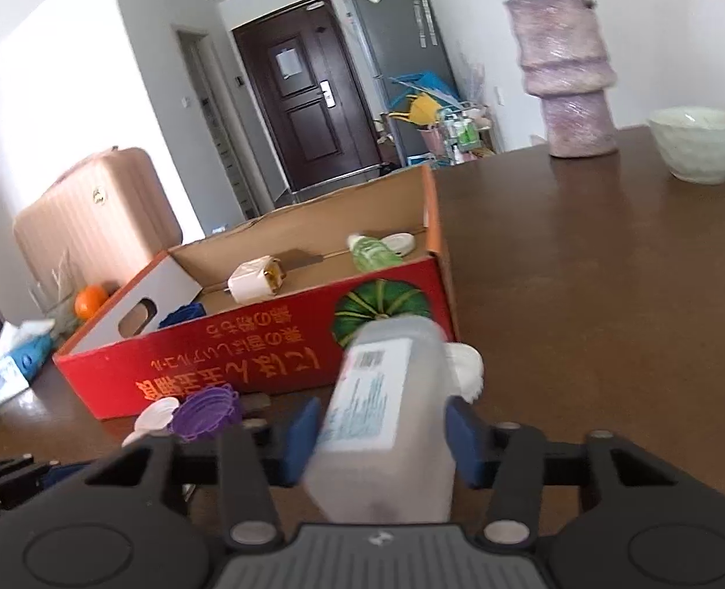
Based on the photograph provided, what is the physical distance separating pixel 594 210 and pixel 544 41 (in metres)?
0.264

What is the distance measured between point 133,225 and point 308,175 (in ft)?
14.646

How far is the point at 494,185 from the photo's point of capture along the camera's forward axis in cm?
52.4

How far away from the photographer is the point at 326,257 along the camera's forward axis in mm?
470

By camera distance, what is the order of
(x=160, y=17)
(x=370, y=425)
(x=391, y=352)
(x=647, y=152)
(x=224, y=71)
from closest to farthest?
(x=370, y=425) → (x=391, y=352) → (x=647, y=152) → (x=160, y=17) → (x=224, y=71)

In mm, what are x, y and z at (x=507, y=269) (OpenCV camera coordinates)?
(114, -20, 327)

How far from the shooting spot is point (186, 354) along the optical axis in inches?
10.59

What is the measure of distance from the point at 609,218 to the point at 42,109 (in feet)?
12.029

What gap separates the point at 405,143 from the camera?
302.6 cm

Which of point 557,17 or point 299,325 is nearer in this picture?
point 299,325

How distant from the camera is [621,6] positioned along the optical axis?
1.721 ft

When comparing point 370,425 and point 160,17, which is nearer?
point 370,425

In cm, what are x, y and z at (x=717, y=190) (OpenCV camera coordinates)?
(36.2, -11.1, 32.0)

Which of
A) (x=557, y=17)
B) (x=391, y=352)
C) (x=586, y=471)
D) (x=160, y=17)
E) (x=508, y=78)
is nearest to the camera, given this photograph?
(x=586, y=471)

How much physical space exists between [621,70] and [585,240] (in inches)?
22.78

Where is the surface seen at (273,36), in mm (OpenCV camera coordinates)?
(-1024, -2889, 4132)

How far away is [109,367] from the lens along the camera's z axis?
0.940ft

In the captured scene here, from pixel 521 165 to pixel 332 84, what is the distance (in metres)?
4.422

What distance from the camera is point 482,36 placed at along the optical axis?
1638 mm

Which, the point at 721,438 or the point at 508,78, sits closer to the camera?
the point at 721,438

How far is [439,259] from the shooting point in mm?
222

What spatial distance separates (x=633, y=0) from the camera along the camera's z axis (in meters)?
0.479

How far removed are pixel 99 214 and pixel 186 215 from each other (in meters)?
2.436
